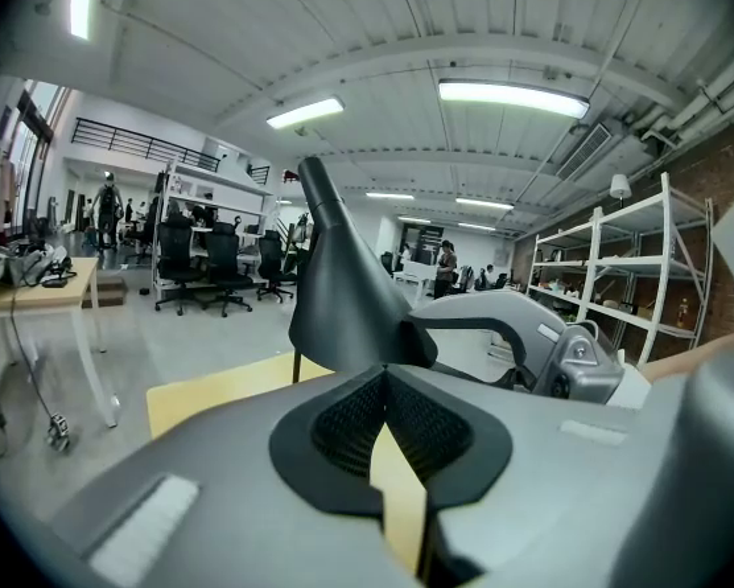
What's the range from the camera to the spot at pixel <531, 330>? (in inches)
Roughly 4.0 in
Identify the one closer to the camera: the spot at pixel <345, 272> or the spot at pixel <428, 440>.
The spot at pixel <428, 440>
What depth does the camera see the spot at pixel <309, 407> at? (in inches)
Roughly 2.8 in
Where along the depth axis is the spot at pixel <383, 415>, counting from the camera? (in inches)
Roughly 4.2 in
